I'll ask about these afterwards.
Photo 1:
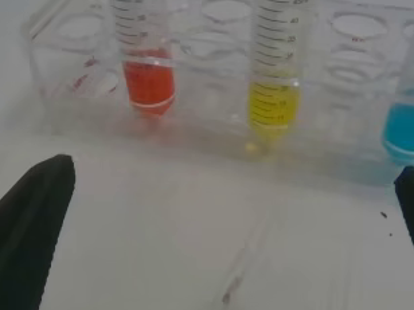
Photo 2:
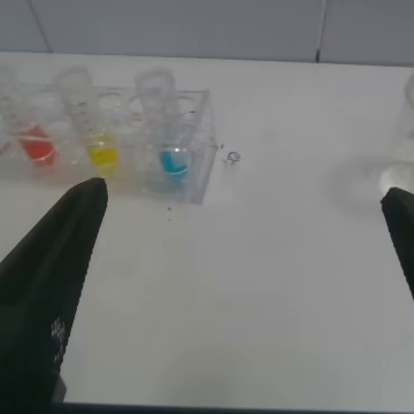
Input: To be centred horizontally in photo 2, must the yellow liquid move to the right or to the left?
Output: right
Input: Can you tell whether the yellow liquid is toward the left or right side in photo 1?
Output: right
